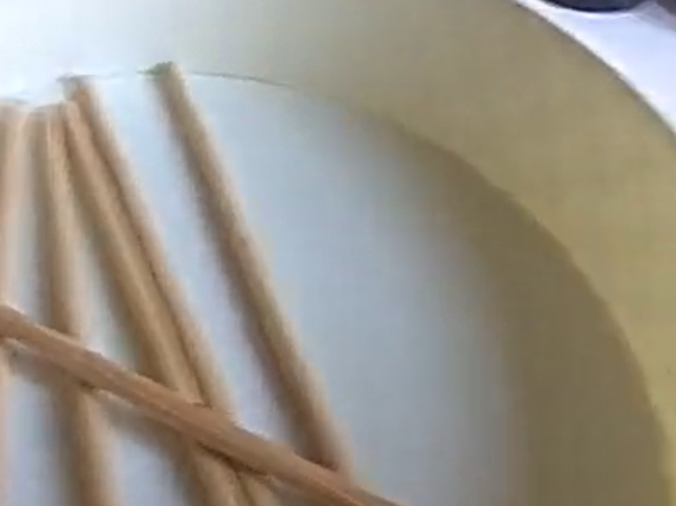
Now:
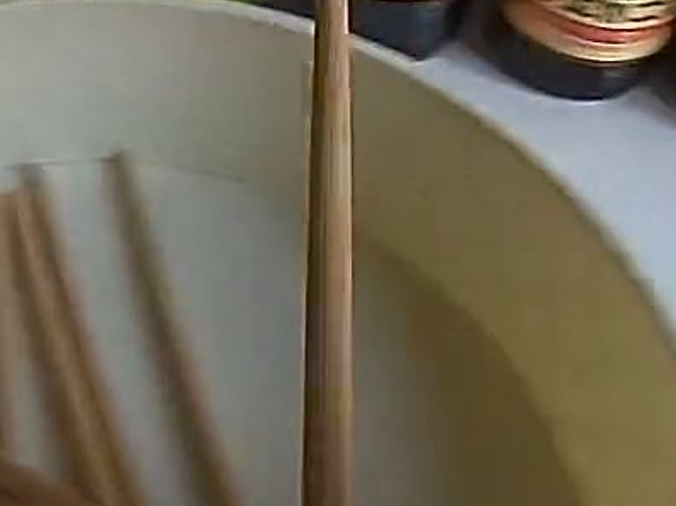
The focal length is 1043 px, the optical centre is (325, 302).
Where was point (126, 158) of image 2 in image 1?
[175, 69]
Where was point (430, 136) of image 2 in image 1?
[480, 33]
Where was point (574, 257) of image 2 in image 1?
[619, 132]
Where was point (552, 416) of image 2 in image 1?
[601, 294]
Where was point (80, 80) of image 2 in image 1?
out of view
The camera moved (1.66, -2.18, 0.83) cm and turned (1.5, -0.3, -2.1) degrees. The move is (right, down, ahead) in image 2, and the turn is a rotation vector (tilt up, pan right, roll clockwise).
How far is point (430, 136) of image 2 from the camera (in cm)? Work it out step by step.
Match in image 1: (480, 33)
Lens distortion: too large to triangulate
Depth: about 26.0 cm
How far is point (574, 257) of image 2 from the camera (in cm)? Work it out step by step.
Match in image 1: (619, 132)
Lens distortion: too large to triangulate
Depth: about 24.0 cm
